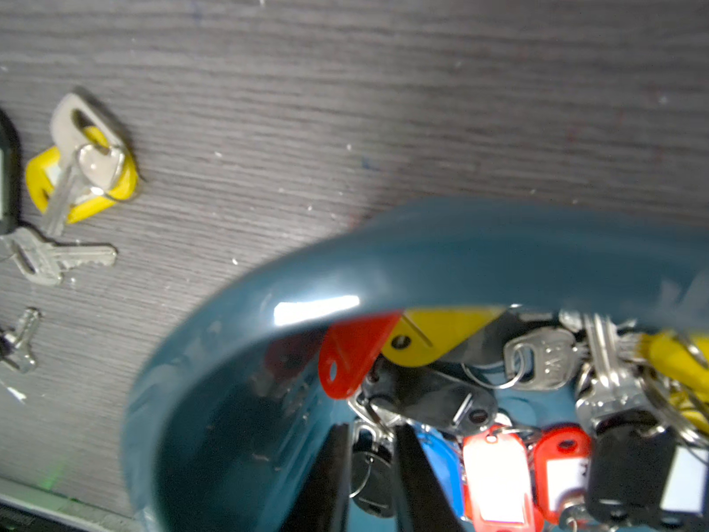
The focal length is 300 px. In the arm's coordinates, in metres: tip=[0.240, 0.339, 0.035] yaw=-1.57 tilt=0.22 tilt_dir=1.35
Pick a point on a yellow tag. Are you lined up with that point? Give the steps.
Yellow tag: at (42, 167)
Spot straight below the gripper: (386, 414)
Gap right in the picture: about -0.127 m
Gap up in the picture: about 0.073 m
Picture right, in the arm's axes = (cos(yaw), sin(yaw)) = (cos(-1.57), sin(-1.57)) = (0.001, -1.000)
Picture up, in the arm's axes = (-sin(yaw), cos(yaw)) = (1.000, 0.001)
Move = gap right * picture right + gap up * picture up = -0.127 * (0.001, -1.000) + 0.073 * (1.000, 0.001) = (0.073, 0.127) m
Target = tip + move = (0.240, 0.339) + (0.073, 0.127) = (0.313, 0.466) m
Distance to move = sqrt(0.073^2 + 0.127^2) = 0.146 m
Lined up (within 0.02 m)? 0.146 >= 0.02, so no
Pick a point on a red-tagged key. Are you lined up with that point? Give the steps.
Red-tagged key: at (562, 449)
Spot straight below the gripper: (386, 414)
Gap right in the picture: about 0.062 m
Gap up in the picture: about -0.013 m
Picture right, in the arm's axes = (cos(yaw), sin(yaw)) = (cos(-1.57), sin(-1.57)) = (0.001, -1.000)
Picture up, in the arm's axes = (-sin(yaw), cos(yaw)) = (1.000, 0.001)
Move = gap right * picture right + gap up * picture up = 0.062 * (0.001, -1.000) + (-0.013) * (1.000, 0.001) = (-0.013, -0.062) m
Target = tip + move = (0.240, 0.339) + (-0.013, -0.062) = (0.227, 0.277) m
Distance to move = sqrt((-0.013)^2 + (-0.062)^2) = 0.063 m
Lined up (within 0.02 m)? 0.063 >= 0.02, so no
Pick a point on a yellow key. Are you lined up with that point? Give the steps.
Yellow key: at (429, 331)
Spot straight below the gripper: (386, 414)
Gap right in the picture: about 0.012 m
Gap up in the picture: about 0.036 m
Picture right, in the arm's axes = (cos(yaw), sin(yaw)) = (cos(-1.57), sin(-1.57)) = (0.001, -1.000)
Picture up, in the arm's axes = (-sin(yaw), cos(yaw)) = (1.000, 0.001)
Move = gap right * picture right + gap up * picture up = 0.012 * (0.001, -1.000) + 0.036 * (1.000, 0.001) = (0.036, -0.012) m
Target = tip + move = (0.240, 0.339) + (0.036, -0.012) = (0.276, 0.327) m
Distance to move = sqrt(0.036^2 + (-0.012)^2) = 0.038 m
Lined up (within 0.02 m)? 0.038 >= 0.02, so no
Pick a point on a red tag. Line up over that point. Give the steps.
Red tag: at (506, 510)
Spot straight below the gripper: (386, 414)
Gap right in the picture: about 0.047 m
Gap up in the picture: about -0.045 m
Picture right, in the arm's axes = (cos(yaw), sin(yaw)) = (cos(-1.57), sin(-1.57)) = (0.001, -1.000)
Picture up, in the arm's axes = (-sin(yaw), cos(yaw)) = (1.000, 0.001)
Move = gap right * picture right + gap up * picture up = 0.047 * (0.001, -1.000) + (-0.045) * (1.000, 0.001) = (-0.045, -0.047) m
Target = tip + move = (0.240, 0.339) + (-0.045, -0.047) = (0.195, 0.292) m
Distance to move = sqrt((-0.045)^2 + (-0.047)^2) = 0.065 m
Lined up before moving (within 0.02 m)? 0.065 >= 0.02, so no
